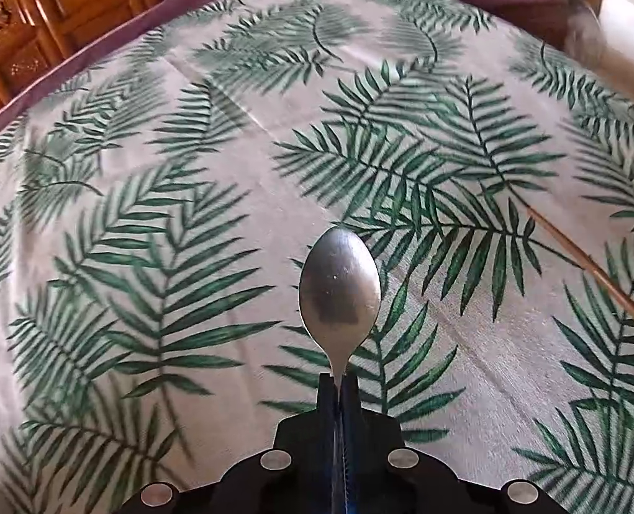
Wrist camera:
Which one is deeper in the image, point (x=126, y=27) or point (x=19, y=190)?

point (x=126, y=27)

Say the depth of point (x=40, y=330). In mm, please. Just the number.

184

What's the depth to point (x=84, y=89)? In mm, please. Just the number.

350

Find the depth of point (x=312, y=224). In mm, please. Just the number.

195

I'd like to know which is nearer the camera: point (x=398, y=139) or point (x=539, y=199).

point (x=539, y=199)

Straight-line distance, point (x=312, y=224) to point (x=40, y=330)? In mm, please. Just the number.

176

